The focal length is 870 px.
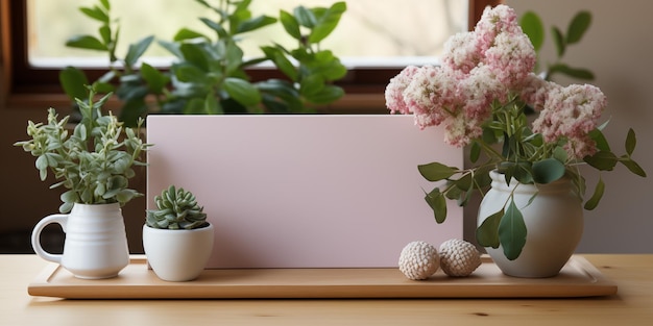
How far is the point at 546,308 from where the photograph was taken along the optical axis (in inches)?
42.9

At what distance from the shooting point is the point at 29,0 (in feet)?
9.70

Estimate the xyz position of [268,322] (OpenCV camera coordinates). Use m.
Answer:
(-0.07, 0.19, 1.02)

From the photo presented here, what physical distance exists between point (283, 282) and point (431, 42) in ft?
6.60

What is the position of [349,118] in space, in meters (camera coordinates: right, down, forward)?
(0.03, -0.06, 1.21)

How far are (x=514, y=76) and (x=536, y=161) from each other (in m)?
0.12

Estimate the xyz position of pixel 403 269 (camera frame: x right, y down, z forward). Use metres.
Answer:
(0.10, 0.14, 1.15)

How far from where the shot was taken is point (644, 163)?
251 cm

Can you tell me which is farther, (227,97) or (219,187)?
(227,97)

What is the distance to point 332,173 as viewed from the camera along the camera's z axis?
3.97ft

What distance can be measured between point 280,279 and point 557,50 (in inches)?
64.6

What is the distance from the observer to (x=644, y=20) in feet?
8.32

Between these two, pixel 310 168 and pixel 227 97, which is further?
pixel 227 97

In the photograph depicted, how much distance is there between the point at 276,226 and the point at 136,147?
8.7 inches

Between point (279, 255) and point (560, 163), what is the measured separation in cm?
40

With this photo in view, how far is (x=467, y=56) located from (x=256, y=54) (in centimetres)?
195

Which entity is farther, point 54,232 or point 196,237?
point 54,232

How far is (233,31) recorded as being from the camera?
237 cm

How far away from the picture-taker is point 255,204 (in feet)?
3.96

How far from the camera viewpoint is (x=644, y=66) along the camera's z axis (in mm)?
2553

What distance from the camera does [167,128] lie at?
119cm
